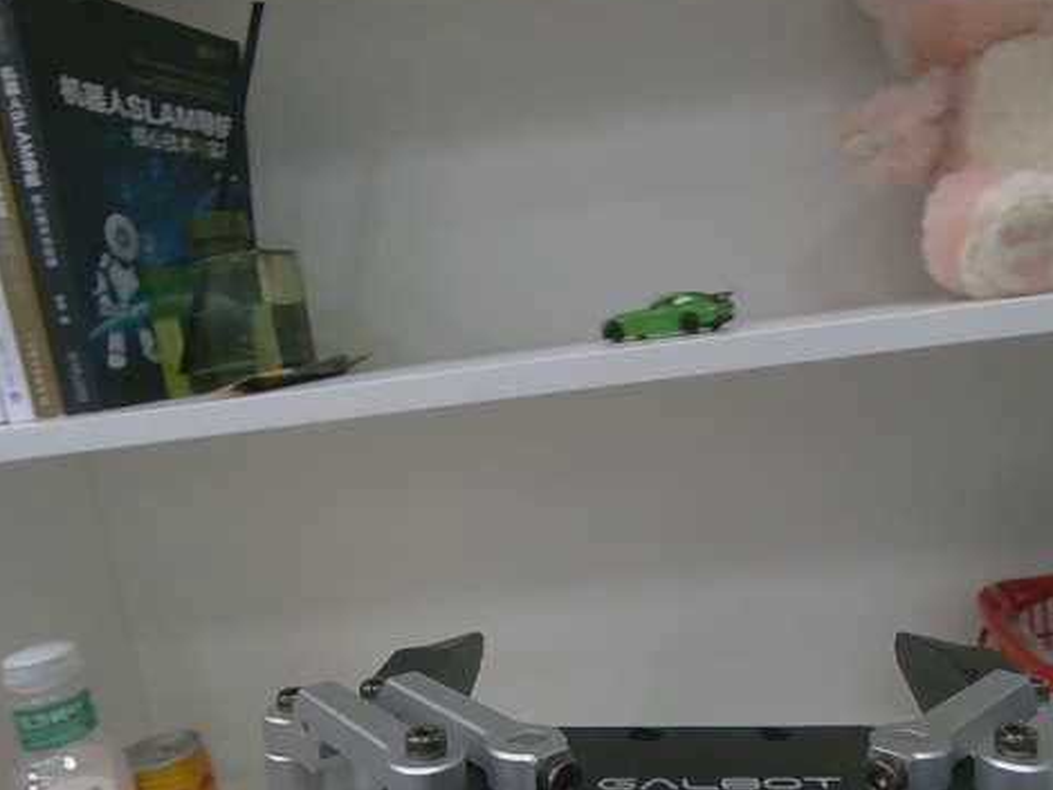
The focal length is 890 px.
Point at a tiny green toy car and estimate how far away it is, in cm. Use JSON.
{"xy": [679, 313], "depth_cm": 51.0}
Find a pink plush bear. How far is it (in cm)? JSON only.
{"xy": [1013, 3], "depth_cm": 51.8}
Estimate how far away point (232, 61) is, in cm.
66.3
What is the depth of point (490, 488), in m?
0.718
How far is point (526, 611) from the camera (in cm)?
73.5
